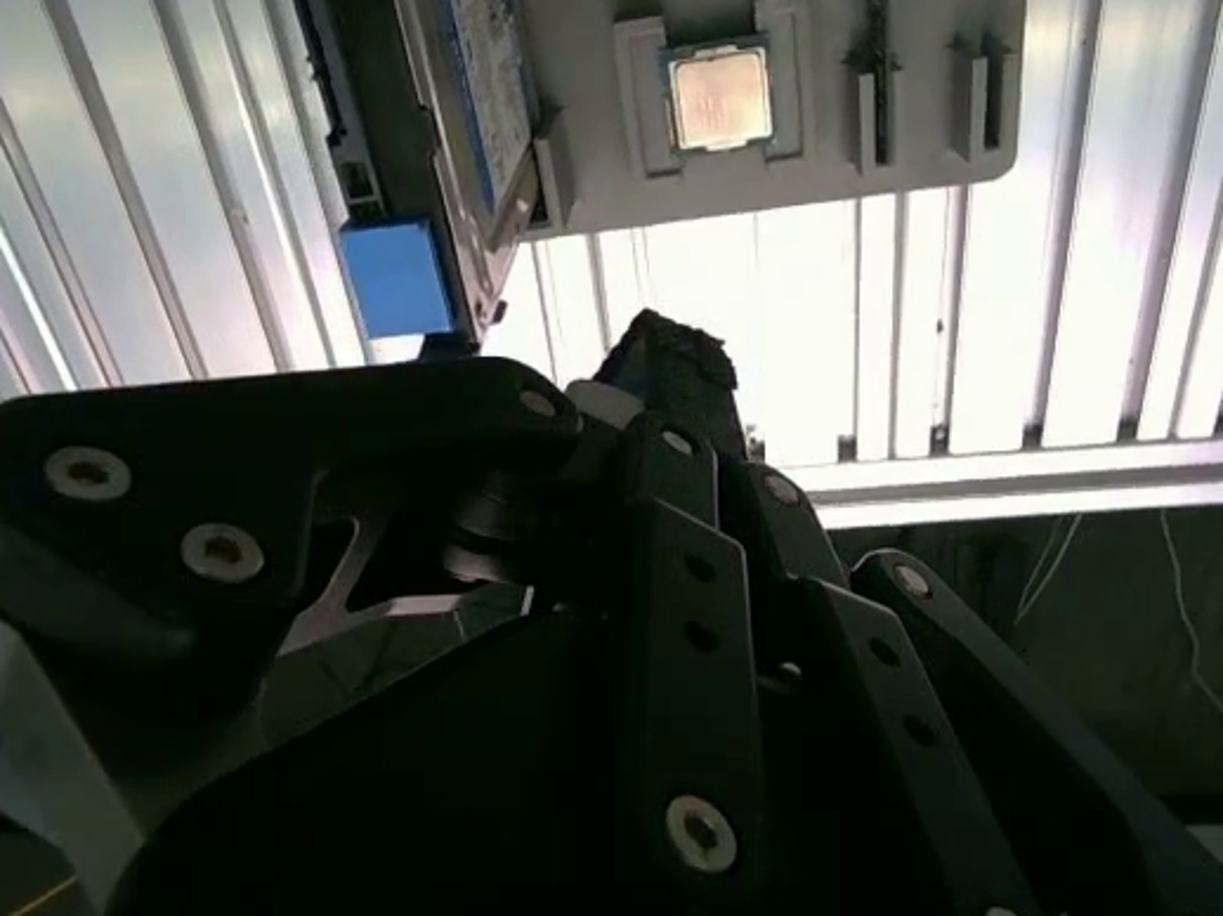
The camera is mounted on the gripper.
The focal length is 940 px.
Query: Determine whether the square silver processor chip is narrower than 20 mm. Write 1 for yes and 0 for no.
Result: 0
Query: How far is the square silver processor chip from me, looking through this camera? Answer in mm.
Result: 315 mm
